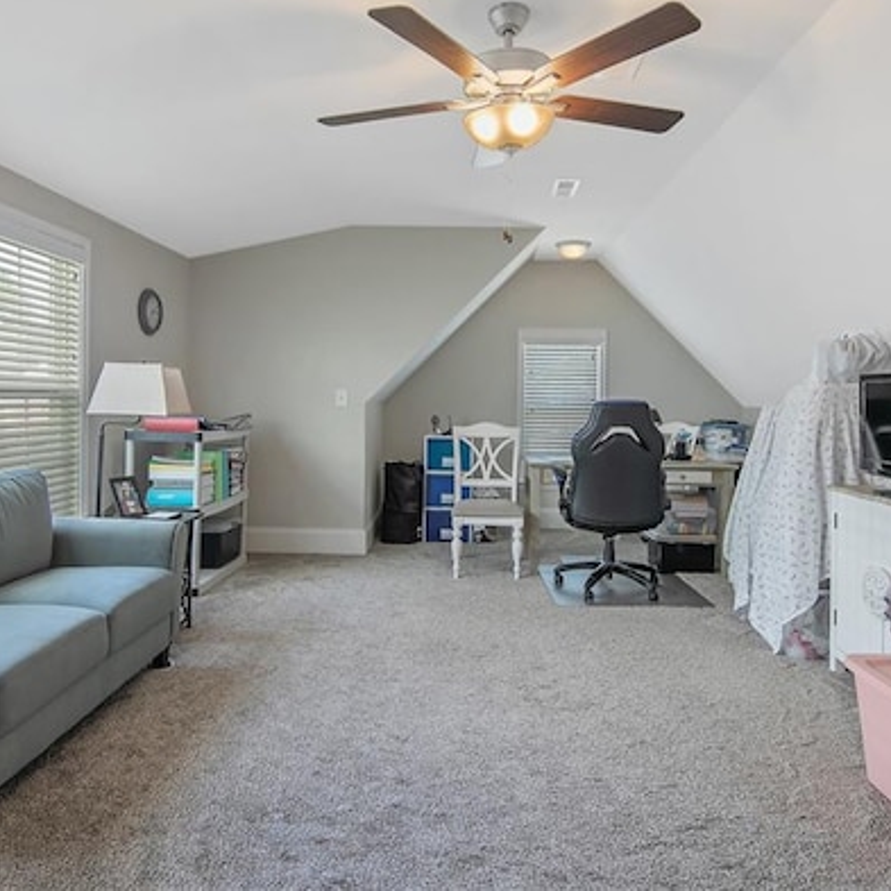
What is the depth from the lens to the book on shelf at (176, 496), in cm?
398.4
